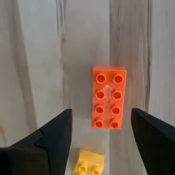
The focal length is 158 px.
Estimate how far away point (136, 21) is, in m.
0.152
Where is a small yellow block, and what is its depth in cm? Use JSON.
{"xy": [88, 163], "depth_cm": 18.6}
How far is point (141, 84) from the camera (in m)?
0.171
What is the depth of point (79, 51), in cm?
16.3
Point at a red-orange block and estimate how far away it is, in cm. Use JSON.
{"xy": [109, 97], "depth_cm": 15.3}
